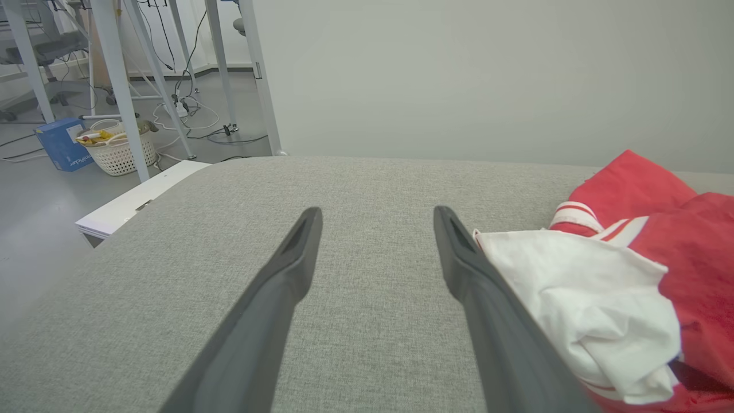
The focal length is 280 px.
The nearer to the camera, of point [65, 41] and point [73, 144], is point [73, 144].
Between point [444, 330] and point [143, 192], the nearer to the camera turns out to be point [444, 330].
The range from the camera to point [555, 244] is 17.3 cm.
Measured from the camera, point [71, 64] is 198.9 cm away.
